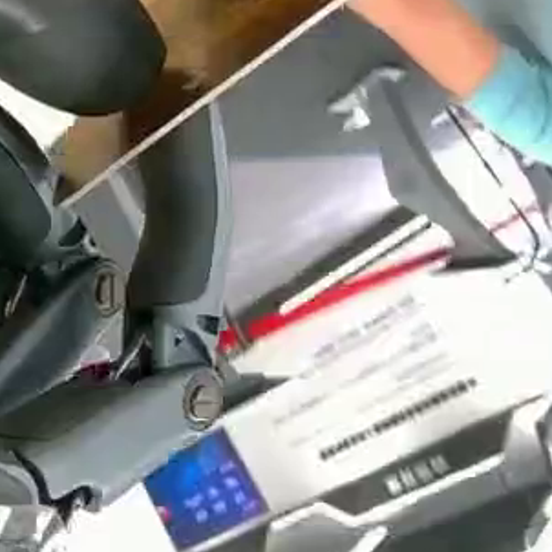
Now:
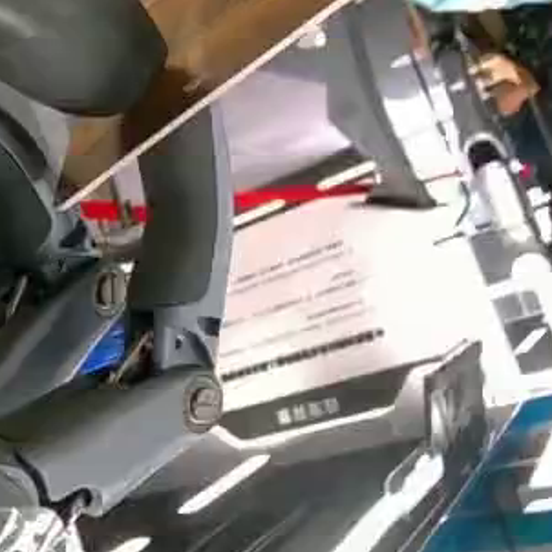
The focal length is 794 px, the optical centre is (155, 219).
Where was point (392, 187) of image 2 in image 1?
[467, 248]
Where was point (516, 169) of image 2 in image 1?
out of view
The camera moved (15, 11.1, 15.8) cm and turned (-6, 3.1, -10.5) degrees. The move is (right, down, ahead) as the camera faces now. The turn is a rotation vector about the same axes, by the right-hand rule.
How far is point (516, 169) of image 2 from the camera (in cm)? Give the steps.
In image 1: out of view, so can't triangulate
Depth ≈ 178.7 cm
